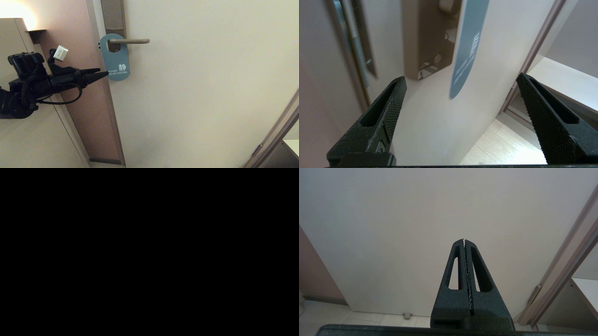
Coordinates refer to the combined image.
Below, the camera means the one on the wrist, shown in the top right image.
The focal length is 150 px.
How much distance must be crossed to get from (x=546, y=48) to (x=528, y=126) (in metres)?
0.599

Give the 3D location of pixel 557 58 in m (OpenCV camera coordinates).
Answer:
(0.892, -0.219, 1.232)

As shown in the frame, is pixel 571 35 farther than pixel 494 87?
Yes

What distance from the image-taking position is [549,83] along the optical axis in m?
0.991

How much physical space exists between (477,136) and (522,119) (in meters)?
0.470

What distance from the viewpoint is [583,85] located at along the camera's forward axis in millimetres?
1023

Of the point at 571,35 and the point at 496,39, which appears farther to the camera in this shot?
the point at 571,35

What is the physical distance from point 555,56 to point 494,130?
2.610 ft

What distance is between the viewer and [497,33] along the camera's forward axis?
404 mm

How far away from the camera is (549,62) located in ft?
4.013

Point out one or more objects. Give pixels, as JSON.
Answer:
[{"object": "sign", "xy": [466, 53]}]

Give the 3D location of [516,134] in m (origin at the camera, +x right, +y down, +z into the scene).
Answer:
(0.493, 0.357, 1.103)

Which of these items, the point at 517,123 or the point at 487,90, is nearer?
the point at 487,90

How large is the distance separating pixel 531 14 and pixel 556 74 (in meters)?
0.730

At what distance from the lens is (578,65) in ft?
3.800

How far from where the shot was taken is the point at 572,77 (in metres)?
1.080

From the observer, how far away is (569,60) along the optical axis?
1.187 m

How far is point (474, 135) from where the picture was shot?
2.799ft
